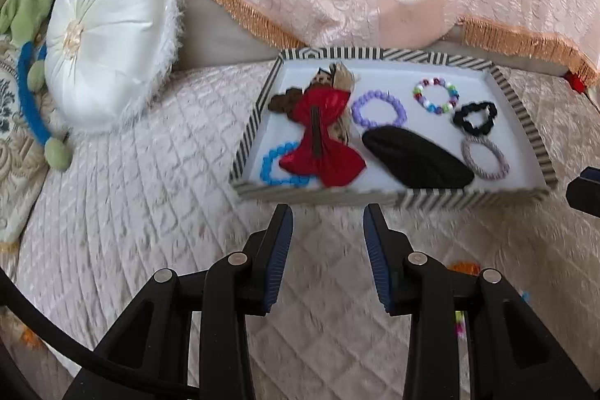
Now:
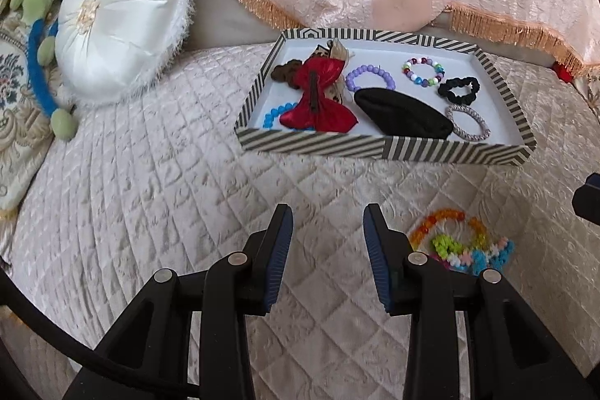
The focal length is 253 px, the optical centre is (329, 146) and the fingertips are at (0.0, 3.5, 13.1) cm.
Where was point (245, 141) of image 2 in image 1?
[242, 192]
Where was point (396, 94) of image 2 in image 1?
[409, 134]
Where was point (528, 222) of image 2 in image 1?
[544, 266]
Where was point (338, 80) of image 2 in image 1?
[343, 114]
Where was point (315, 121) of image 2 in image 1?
[318, 167]
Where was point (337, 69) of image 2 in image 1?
[341, 103]
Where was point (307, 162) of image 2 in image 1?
[311, 214]
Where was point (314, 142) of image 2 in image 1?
[318, 196]
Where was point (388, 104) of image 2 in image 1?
[401, 147]
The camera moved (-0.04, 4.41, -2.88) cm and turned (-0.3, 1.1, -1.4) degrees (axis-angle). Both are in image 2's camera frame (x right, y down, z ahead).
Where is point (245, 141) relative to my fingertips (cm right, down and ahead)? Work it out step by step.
Match in image 1: (242, 192)
Lens distortion: small
With the camera's turn undone = (242, 192) rotated by (0.3, -1.1, 1.4) degrees = (236, 189)
Shift in y = 189 - 141 = 48 px
Pixels from centre = 189 - 146 = 43 px
Depth = (focal length * move down - pixels from centre * move ahead) / shift = (253 * 4.41 - 43 * (-2.88)) / 48 = (1115.73 - (-123.84)) / 48 = 1239.57 / 48 = 25.8 cm
Right of the camera ~ -8.9 cm
Down from the camera ~ -0.5 cm
From the fingertips = (right, down, depth) - fingertips = (-8.9, -0.5, 25.8) - (0.0, 3.5, 13.1) = (-8.9, -4.0, 12.7) cm
Between the fingers? no
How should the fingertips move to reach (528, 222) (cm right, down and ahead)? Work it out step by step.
Match in image 1: (544, 266)
Lens distortion: too large to triangulate
Depth by eye ~ 19.3 cm
Right of the camera ~ 20.7 cm
Down from the camera ~ 7.9 cm
From the fingertips = (right, down, depth) - fingertips = (20.7, 7.9, 19.3) - (0.0, 3.5, 13.1) = (20.7, 4.4, 6.2) cm
Between the fingers? no
